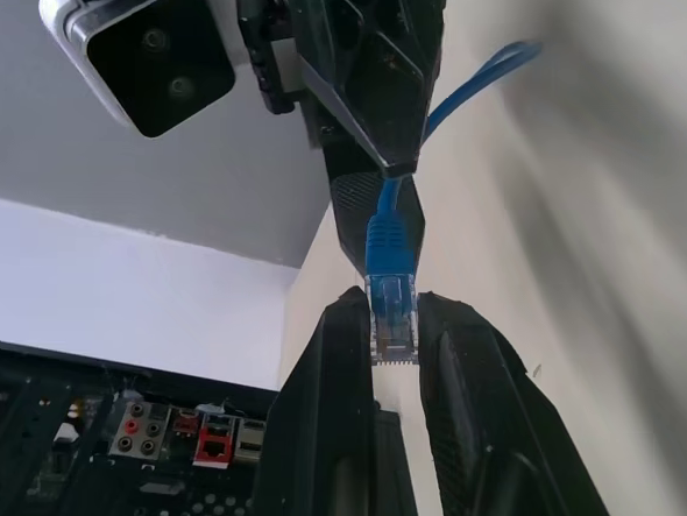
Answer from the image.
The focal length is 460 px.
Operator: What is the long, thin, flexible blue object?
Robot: Cable
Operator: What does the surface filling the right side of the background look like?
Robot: A plain, pale surface
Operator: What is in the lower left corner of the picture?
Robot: It is a dark panel of a computer with several ports and sockets.
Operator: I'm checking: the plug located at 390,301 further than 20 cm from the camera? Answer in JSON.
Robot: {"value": false}
